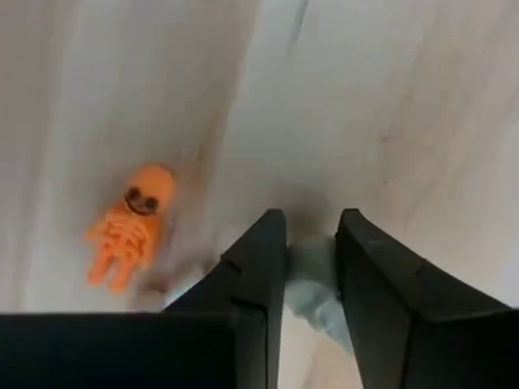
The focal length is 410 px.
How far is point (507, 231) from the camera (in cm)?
11.9
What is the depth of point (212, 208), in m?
0.11
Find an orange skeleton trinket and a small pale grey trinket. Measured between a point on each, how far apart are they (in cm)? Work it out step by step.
Orange skeleton trinket: pixel (129, 238), depth ≈ 10.3 cm
Small pale grey trinket: pixel (310, 281), depth ≈ 10.4 cm
Difference across the image ≈ 4.8 cm
Depth difference = 10.4 - 10.3 = 0.1 cm
Total distance = sqrt(difference across the image^2 + depth difference^2) = sqrt(4.8^2 + 0.1^2) = 4.8 cm
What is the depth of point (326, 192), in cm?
11.3
